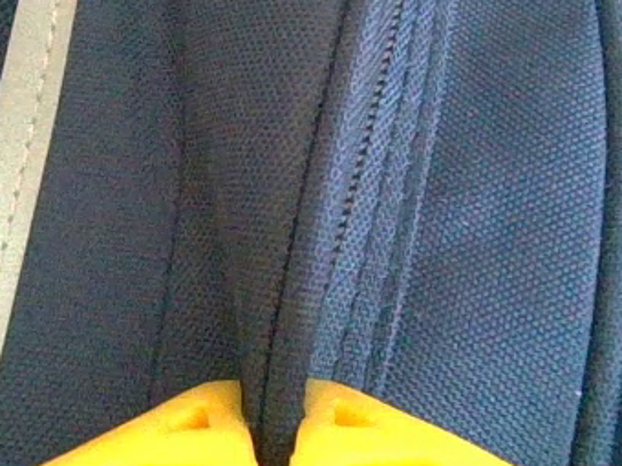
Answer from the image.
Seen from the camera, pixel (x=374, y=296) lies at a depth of 10 centimeters.
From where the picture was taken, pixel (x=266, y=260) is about 9 centimeters away.
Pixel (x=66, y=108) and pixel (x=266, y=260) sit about 4 centimeters from each other.
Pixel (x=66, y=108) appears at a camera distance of 11 centimeters.
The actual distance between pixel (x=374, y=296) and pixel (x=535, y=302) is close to 3 centimeters.
